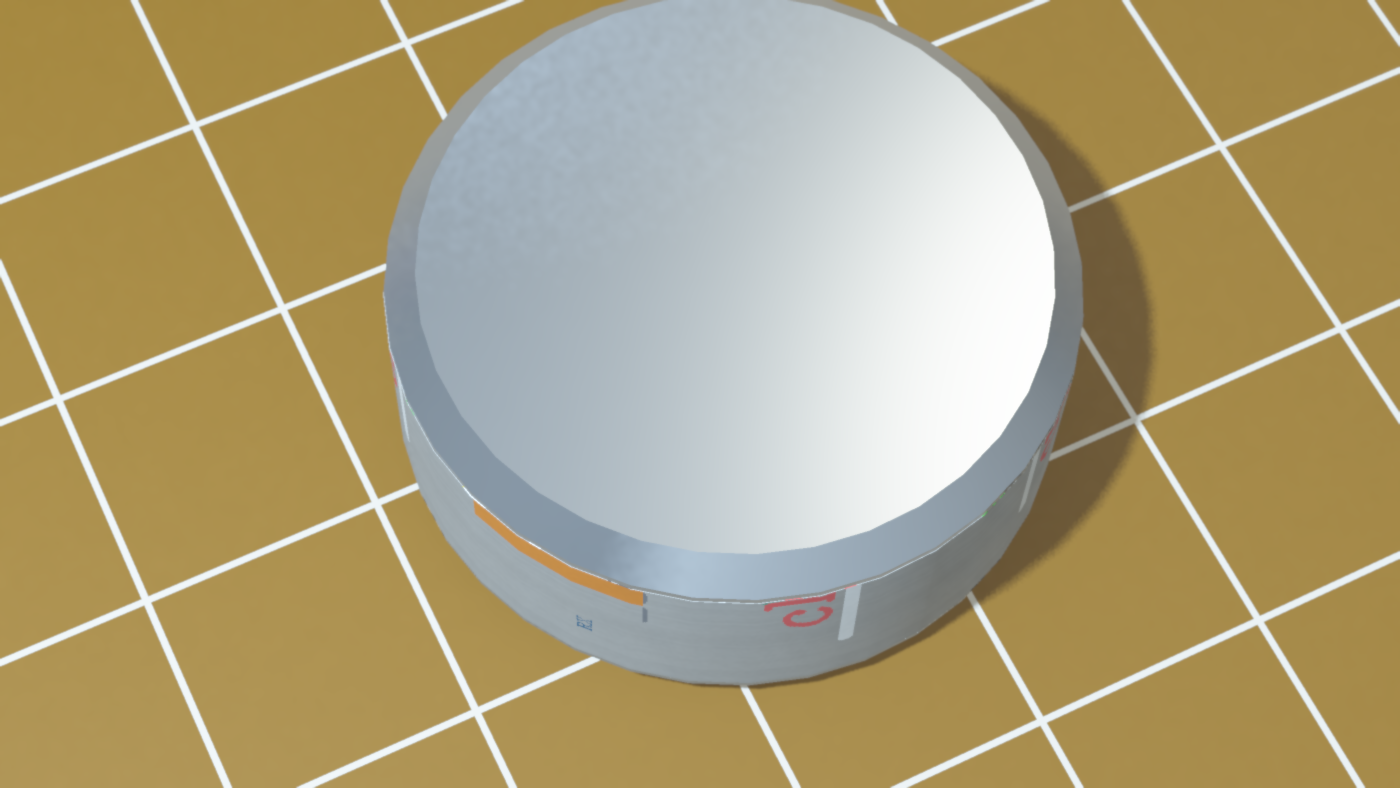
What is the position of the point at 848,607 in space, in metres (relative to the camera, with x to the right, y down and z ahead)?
(0.017, 0.025, 0.352)

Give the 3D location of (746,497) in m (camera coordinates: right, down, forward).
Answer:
(0.005, 0.012, 0.346)

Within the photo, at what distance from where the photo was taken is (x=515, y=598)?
36.7 cm

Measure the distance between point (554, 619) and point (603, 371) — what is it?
0.109ft

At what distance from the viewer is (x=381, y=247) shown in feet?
1.312

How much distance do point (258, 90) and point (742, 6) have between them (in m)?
0.075

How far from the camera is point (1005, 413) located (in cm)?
35.1

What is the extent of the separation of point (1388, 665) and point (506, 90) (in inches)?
5.19

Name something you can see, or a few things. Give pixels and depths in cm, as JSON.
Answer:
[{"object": "can", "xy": [731, 334], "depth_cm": 35.5}]

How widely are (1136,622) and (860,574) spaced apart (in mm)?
49

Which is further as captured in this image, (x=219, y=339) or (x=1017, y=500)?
(x=219, y=339)

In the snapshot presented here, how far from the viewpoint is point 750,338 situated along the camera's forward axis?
0.355m

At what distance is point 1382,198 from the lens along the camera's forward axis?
0.407 metres

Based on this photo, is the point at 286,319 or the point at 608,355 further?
the point at 286,319

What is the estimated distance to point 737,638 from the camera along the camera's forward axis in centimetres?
35.5

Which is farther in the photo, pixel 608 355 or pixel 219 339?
pixel 219 339

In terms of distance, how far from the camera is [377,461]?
0.386 m

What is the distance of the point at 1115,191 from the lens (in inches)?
15.99
